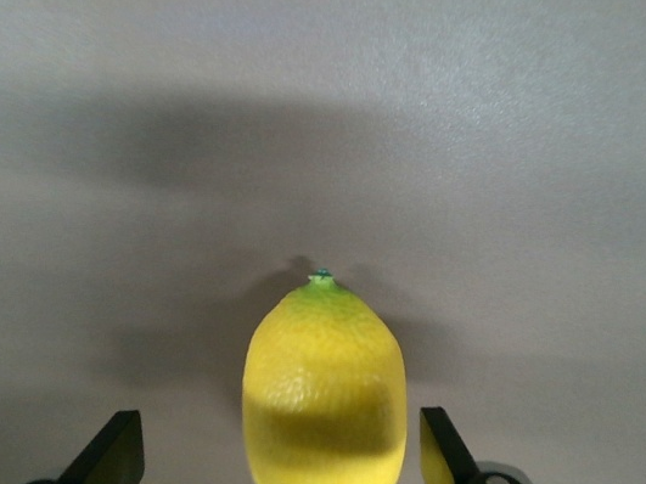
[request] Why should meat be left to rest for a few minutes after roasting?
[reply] Resting helps the meat keep its juices when it is sliced.
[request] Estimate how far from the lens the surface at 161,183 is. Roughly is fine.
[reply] 0.18 m
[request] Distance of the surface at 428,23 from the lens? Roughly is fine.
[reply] 0.17 m
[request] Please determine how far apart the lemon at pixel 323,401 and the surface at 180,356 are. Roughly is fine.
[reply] 0.09 m
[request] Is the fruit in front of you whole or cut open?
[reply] Whole
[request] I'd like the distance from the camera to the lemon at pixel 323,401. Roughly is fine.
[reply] 0.14 m
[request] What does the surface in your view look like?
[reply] A plain, smooth grey surface
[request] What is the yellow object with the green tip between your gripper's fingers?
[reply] A lemon
